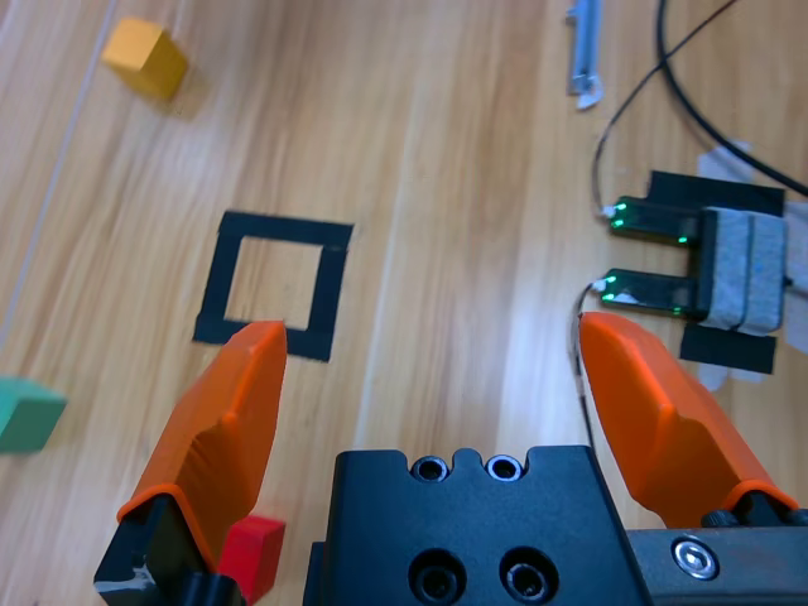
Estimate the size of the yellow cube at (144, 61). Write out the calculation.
True size ≈ 5.4 cm
Edge pixels: (131, 88), (161, 28)
Size in pixels = √((161 − 131)² + (88 − 28)²) = 67 px
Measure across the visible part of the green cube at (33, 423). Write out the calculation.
True size ≈ 4.6 cm
Edge pixels: (33, 383), (33, 450)
Size in pixels = 450 − 383 = 67 px
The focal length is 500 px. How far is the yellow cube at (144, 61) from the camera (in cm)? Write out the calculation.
Distance from the camera = focal length × true size / size in pixels = 500 × 5.4 / 67 = 40.3 cm
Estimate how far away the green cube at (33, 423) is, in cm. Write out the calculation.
Distance from the camera = focal length × true size / size in pixels = 500 × 4.6 / 67 = 34.3 cm
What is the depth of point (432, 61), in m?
0.387
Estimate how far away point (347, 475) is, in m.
0.077
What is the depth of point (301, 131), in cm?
38.6
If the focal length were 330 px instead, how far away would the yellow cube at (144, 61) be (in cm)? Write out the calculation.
Distance from the camera = focal length × true size / size in pixels = 330 × 5.4 / 67 = 26.6 cm
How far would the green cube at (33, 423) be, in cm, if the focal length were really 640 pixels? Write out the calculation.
Distance from the camera = focal length × true size / size in pixels = 640 × 4.6 / 67 = 43.9 cm
